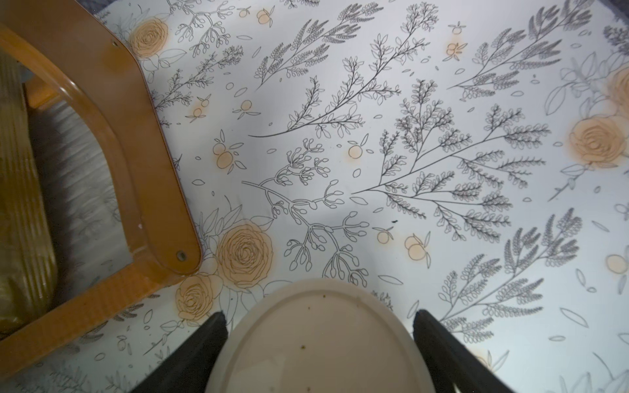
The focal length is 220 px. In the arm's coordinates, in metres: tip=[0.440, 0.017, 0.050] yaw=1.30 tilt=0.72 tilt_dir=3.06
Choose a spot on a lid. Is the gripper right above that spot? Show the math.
Lid: at (316, 353)
Spot straight below the gripper: (318, 323)
Offset right in the picture ≈ 0.003 m
Offset up in the picture ≈ -0.003 m
Picture right, in the arm's axes = (cos(yaw), sin(yaw)) = (cos(1.30), sin(1.30)) = (0.267, 0.964)
Picture up, in the arm's axes = (-sin(yaw), cos(yaw)) = (-0.964, 0.267)
Move = offset right × picture right + offset up × picture up = 0.003 × (0.267, 0.964) + (-0.003) × (-0.964, 0.267) = (0.004, 0.002) m
Target = tip + move = (0.440, 0.017) + (0.004, 0.002) = (0.444, 0.019) m
Distance to move = √(0.004² + 0.002²) = 0.004 m
Lined up (within 0.02 m)? 0.004 < 0.02, so yes
